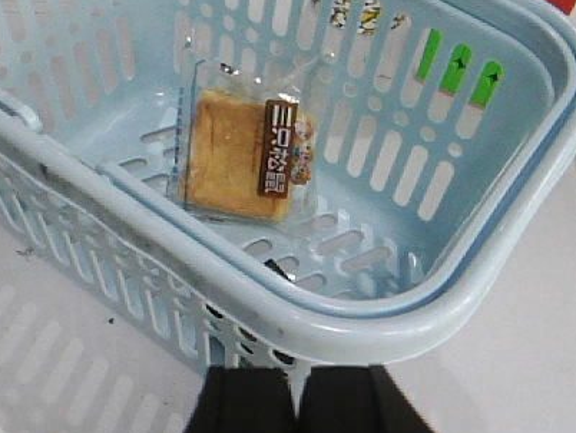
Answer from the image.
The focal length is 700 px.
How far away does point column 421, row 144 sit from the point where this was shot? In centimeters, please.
43.1 cm
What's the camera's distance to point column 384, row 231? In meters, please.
0.485 m
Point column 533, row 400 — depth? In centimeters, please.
43.1 cm
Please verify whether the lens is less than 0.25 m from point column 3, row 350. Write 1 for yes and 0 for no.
0
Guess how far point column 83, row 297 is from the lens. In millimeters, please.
437 mm
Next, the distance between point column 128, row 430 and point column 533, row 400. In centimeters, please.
24.2 cm
